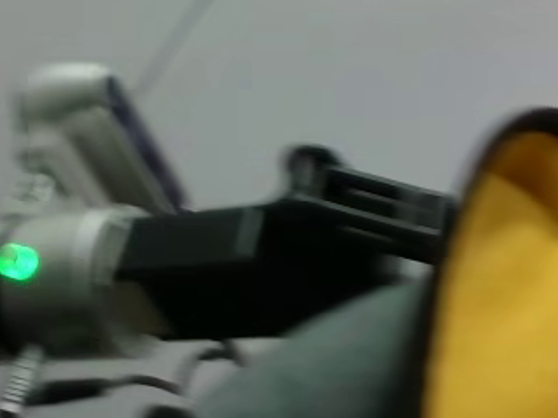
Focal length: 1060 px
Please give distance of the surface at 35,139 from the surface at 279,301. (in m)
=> roughly 0.137 m
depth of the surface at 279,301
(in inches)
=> 11.8 in from the camera.
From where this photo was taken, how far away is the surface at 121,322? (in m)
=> 0.326 m.
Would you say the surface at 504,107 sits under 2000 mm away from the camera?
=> yep
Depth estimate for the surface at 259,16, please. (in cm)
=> That's 76.9 cm.
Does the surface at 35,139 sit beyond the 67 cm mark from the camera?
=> nope
